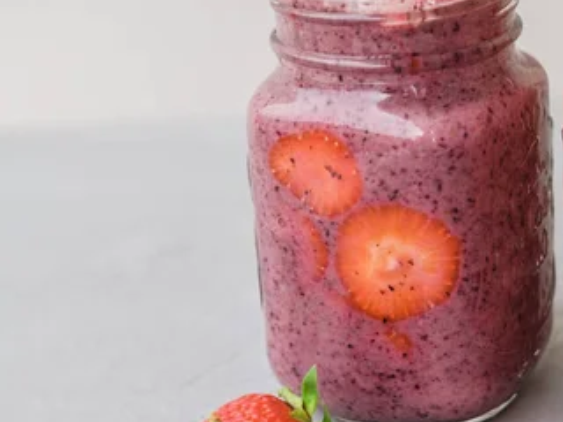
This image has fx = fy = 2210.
- Can you estimate how wide the strawberry slice @ 396,261 actually is? Roughly is fine. Reply in plain English.
- roughly 3 centimeters
- What's the as-the-crow-flies distance from the strawberry slice @ 396,261 to the glass mason jar @ 403,199? Roughly is fine. Reply in plain English.
- Estimated: 2 centimeters.
- The strawberry slice @ 396,261 — depth? Roughly is fine. Reply in plain English.
- I'd estimate 62 centimeters.
